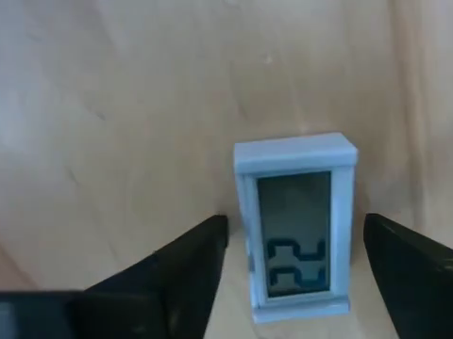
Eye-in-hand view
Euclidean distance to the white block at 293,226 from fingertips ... 1.0 centimetres.
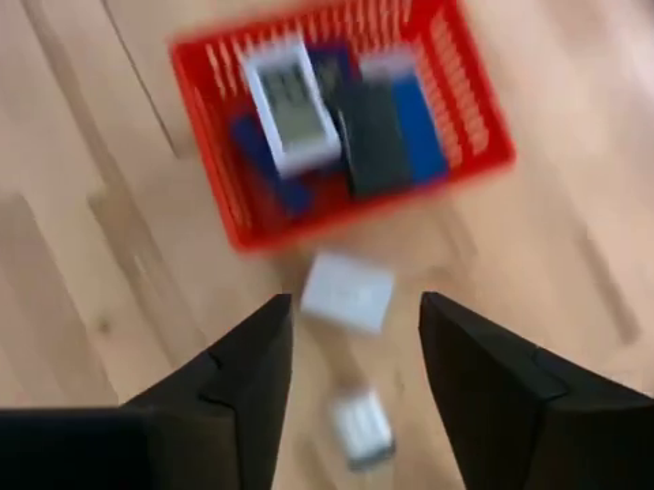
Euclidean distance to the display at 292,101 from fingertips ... 15.6 centimetres.
